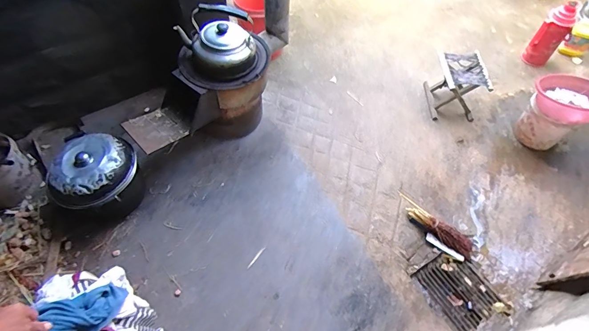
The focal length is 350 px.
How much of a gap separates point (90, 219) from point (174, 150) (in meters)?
0.478

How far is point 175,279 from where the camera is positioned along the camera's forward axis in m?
1.378

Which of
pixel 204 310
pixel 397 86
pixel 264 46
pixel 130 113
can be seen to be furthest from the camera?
pixel 397 86

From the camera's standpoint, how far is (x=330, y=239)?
147.9cm

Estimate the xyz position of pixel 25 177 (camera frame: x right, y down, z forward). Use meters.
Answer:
(-1.175, 0.052, 1.515)

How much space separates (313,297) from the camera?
1.347 meters

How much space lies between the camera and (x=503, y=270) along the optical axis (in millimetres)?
1606

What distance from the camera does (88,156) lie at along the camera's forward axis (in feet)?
4.457

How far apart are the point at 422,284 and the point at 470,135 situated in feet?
3.173

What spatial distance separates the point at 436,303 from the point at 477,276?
0.247 m

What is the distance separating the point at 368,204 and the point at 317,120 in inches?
24.03

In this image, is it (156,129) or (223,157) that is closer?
(156,129)

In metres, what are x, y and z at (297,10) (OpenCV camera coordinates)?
(0.022, -1.177, 2.624)

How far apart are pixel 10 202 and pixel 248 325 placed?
1190 millimetres

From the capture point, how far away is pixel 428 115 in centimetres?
208.1

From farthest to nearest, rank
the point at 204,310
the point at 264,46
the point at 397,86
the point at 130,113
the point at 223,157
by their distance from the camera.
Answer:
the point at 397,86 > the point at 130,113 > the point at 223,157 > the point at 264,46 > the point at 204,310

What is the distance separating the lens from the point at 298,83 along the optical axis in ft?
7.198

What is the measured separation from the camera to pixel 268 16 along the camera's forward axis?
162.4 centimetres

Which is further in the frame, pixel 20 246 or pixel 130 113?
pixel 130 113

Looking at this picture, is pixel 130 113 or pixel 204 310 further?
pixel 130 113

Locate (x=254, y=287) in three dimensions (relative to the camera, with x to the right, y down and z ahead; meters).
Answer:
(-0.158, 0.480, 1.362)

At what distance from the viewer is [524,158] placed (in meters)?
1.975

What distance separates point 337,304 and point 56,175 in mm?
1187
